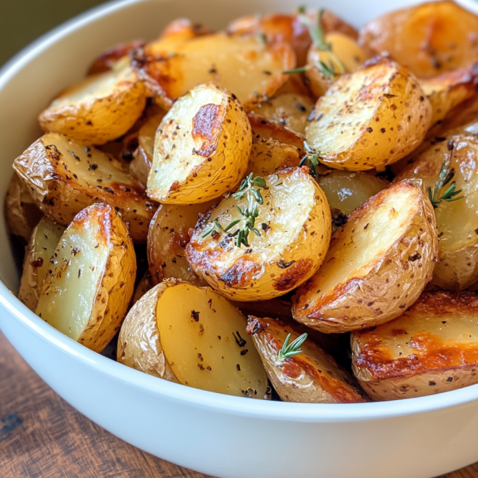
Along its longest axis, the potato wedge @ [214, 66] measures 62 millimetres.
